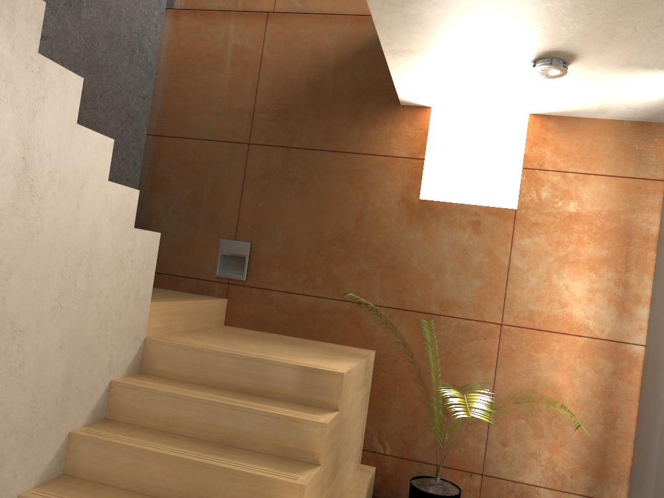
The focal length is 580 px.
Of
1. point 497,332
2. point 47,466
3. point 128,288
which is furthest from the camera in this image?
point 497,332

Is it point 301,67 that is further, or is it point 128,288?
point 301,67

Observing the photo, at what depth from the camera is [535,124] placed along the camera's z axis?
3.56 meters

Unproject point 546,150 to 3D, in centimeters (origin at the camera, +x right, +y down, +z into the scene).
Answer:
(132, -60, 353)

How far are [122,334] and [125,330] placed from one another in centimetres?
3

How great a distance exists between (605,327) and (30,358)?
9.87 feet

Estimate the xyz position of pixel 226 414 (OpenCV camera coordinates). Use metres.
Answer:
(-0.47, 0.74, 2.55)

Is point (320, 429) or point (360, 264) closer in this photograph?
point (320, 429)

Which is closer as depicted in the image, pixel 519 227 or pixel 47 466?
pixel 47 466

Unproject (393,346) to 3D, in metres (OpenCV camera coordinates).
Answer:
(0.39, 0.62, 3.65)

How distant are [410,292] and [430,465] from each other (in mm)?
1077

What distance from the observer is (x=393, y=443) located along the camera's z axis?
361 centimetres

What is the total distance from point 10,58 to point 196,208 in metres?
2.15

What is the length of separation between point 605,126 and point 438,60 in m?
1.25

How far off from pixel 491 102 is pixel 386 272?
1.22 m

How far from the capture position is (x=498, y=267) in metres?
3.54

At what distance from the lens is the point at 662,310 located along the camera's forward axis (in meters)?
3.12

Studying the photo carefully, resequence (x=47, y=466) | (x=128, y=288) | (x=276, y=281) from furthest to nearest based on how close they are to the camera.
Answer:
(x=276, y=281) → (x=128, y=288) → (x=47, y=466)

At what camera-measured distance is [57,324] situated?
2281mm

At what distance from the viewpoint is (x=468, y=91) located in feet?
10.9

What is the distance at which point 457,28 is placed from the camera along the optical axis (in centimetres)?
254

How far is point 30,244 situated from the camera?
2.09 metres

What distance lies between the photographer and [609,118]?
345cm
